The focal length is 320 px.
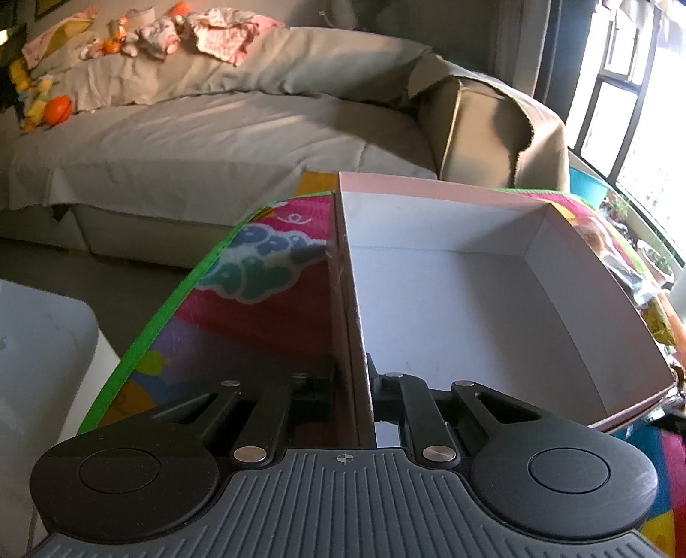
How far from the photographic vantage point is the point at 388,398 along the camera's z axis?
0.306 feet

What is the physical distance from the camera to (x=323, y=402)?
0.094 metres

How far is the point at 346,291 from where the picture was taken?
14.6 cm

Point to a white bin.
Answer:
(39, 344)

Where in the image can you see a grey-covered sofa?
(193, 129)

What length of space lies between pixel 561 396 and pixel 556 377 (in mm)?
14

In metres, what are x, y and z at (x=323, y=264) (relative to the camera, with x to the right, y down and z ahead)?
(-0.015, -0.014, 0.237)

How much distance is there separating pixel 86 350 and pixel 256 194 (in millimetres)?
464

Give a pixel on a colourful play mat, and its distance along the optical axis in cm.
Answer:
(266,309), 20.0 cm

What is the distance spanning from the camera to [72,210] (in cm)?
71.9

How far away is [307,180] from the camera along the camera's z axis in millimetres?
363

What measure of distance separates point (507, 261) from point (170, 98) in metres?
1.334

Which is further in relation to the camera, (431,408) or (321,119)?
(321,119)

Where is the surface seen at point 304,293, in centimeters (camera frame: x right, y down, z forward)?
(-2.6, 0.7, 21.4)

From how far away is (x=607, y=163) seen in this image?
2058 mm

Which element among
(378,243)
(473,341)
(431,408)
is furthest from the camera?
(378,243)

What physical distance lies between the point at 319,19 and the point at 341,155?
0.830 meters

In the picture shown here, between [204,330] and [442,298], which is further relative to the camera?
[442,298]

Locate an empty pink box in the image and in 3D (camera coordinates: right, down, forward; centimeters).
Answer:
(450, 301), at (7.5, 1.2, 21.9)

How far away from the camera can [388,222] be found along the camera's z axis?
233 mm

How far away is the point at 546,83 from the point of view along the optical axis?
0.686m
